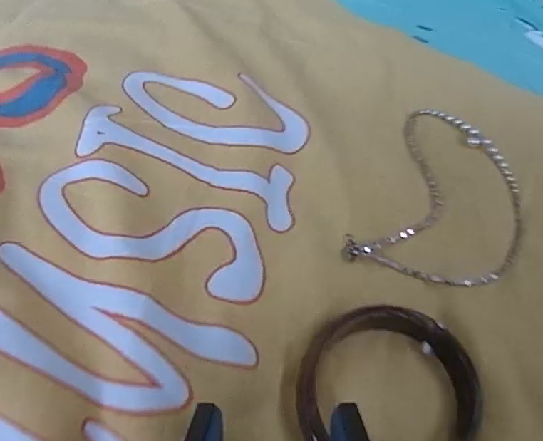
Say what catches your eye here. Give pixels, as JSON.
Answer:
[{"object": "chain necklace", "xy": [454, 209]}, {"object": "dark brown bangle", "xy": [390, 387]}]

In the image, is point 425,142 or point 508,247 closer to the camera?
point 508,247

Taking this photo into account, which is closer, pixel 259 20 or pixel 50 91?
pixel 50 91

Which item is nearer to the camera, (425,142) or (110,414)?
(110,414)

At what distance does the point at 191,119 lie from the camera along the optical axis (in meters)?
0.229

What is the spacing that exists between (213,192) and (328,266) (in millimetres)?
62

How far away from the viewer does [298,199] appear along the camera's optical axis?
0.682 feet

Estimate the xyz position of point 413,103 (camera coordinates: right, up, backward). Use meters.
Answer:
(0.093, 0.081, -0.275)

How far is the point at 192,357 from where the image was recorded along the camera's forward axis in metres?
0.145

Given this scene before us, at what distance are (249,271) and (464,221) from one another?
0.397ft

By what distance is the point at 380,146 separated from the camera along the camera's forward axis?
0.800 feet

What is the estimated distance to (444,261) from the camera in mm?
199

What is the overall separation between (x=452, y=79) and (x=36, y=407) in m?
0.329

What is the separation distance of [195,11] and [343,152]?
17.4 cm

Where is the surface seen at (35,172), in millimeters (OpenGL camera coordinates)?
(-114, 28, -192)

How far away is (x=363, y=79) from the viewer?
11.20 inches

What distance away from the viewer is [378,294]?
0.181 m

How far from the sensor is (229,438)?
0.426 ft
